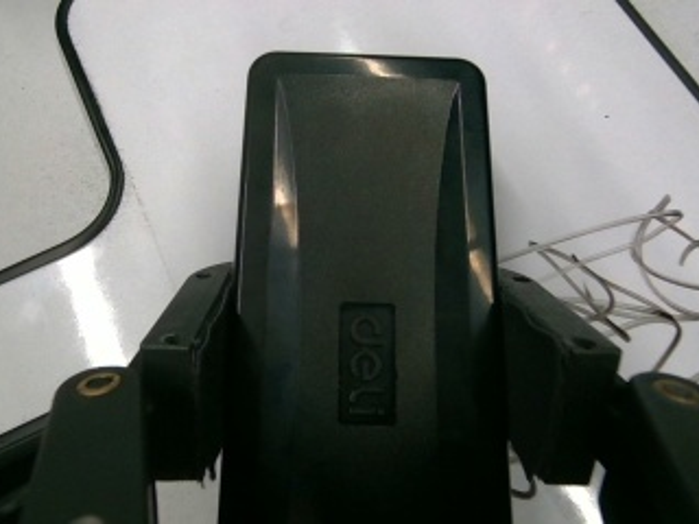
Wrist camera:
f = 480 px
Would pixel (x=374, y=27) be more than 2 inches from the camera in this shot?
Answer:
yes
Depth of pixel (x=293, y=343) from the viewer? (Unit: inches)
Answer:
Approximately 2.8 inches.
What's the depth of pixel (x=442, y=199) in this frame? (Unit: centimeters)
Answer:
8.0 centimeters.
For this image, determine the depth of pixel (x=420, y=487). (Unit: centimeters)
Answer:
6.9 centimeters, roughly.
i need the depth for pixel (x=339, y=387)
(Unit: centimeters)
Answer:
Its depth is about 7.1 centimeters.
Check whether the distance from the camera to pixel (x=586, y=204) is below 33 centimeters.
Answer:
yes
